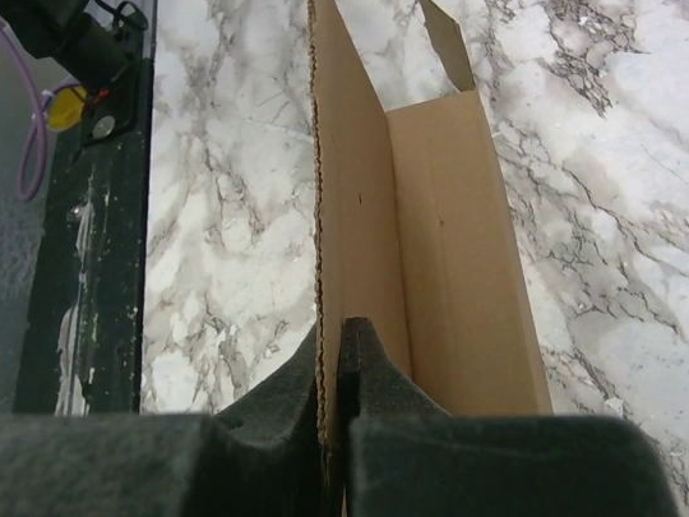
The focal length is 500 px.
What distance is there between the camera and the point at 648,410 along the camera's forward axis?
24.6cm

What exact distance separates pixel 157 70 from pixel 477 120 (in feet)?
1.46

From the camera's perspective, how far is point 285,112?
0.45 metres

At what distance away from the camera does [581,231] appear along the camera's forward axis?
0.982ft

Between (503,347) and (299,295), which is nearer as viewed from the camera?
(503,347)

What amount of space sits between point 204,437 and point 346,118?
0.473 ft

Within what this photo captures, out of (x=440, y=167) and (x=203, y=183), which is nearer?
(x=440, y=167)

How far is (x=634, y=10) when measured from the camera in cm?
35.1

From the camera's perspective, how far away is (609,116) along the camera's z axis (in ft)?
1.06

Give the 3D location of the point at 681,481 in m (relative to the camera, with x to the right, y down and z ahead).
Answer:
(0.161, 0.106, 0.229)

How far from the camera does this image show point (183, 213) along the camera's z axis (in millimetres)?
449

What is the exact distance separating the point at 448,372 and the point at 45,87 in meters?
0.67

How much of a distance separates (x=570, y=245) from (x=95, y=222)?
0.43 meters

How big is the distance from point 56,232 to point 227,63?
0.24 metres

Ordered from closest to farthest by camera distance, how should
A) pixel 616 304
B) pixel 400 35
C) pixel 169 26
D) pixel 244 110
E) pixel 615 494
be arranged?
pixel 615 494
pixel 616 304
pixel 400 35
pixel 244 110
pixel 169 26

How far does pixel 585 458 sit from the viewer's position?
0.104 feet

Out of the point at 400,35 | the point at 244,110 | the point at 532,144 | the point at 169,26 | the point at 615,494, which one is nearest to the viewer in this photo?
the point at 615,494

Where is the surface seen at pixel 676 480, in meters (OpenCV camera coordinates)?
(0.159, 0.106, 0.230)

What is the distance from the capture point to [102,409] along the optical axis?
392 mm

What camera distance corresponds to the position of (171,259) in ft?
1.41

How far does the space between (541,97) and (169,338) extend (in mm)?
331

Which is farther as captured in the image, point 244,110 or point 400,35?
point 244,110

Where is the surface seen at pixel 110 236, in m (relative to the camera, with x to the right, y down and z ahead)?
(-0.218, -0.020, 0.475)
